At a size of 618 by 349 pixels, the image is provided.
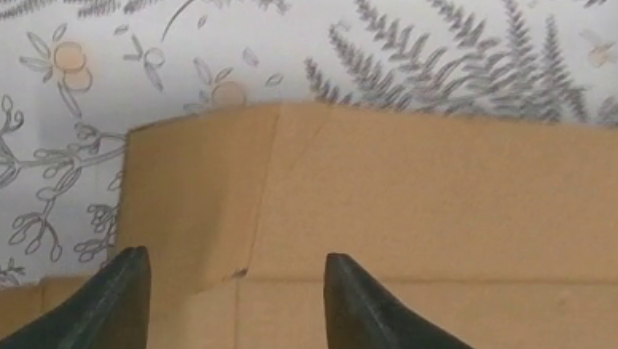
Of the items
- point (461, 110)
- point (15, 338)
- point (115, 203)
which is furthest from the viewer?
point (461, 110)

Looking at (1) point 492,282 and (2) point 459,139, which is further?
(1) point 492,282

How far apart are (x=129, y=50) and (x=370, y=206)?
0.100 meters

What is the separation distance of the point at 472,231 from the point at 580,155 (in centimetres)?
5.0

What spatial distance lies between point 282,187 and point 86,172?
6.7 centimetres

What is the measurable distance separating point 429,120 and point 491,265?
2.41 inches

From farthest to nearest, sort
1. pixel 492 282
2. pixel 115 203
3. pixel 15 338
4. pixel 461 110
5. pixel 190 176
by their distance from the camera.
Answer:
pixel 461 110 → pixel 492 282 → pixel 115 203 → pixel 190 176 → pixel 15 338

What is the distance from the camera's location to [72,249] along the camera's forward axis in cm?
22.0

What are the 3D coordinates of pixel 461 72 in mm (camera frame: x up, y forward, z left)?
(43, 294, -63)

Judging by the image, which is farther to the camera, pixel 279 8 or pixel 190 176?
pixel 279 8

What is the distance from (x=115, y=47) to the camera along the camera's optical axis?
235mm

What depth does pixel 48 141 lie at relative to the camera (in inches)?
8.72

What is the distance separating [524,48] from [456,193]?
0.103 meters

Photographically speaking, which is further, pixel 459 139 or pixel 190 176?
pixel 459 139

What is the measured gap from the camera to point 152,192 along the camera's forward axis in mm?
205

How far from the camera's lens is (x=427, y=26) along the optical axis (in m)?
0.290

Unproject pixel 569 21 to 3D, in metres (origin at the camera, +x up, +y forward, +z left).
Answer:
(0.070, 0.322, -0.118)

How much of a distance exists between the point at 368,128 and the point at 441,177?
0.108 ft

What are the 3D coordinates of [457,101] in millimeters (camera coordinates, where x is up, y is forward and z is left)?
(30, 291, -61)

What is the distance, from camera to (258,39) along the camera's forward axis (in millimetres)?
258

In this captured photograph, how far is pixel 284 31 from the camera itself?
263 millimetres

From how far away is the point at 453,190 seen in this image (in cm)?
23.9

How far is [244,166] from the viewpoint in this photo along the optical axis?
0.685 feet
